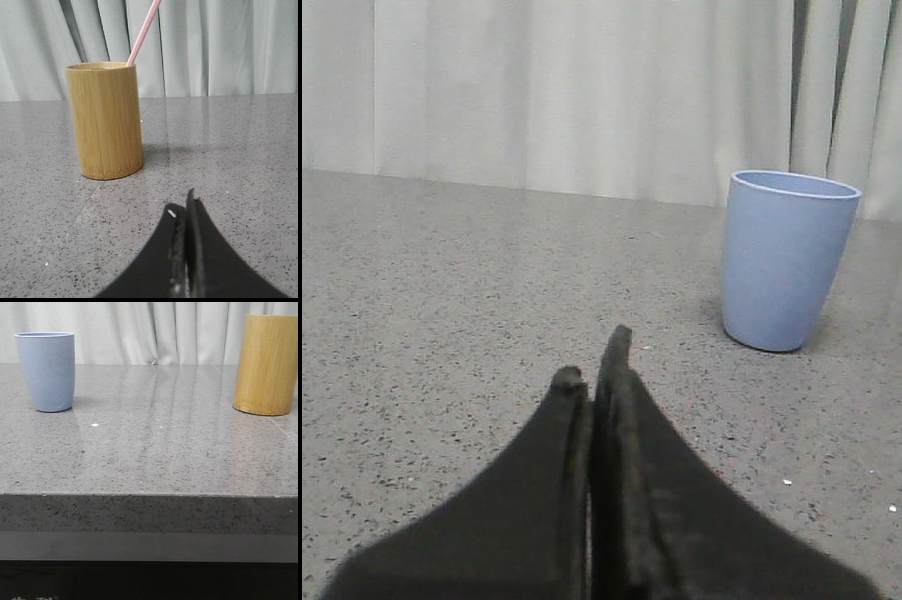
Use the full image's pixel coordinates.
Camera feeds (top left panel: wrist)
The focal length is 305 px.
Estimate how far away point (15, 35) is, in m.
0.738
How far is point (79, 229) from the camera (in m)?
0.280
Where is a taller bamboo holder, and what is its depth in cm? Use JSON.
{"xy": [104, 120], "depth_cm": 34.1}
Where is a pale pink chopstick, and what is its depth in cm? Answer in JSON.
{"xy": [142, 30], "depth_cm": 34.8}
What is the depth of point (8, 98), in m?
0.811
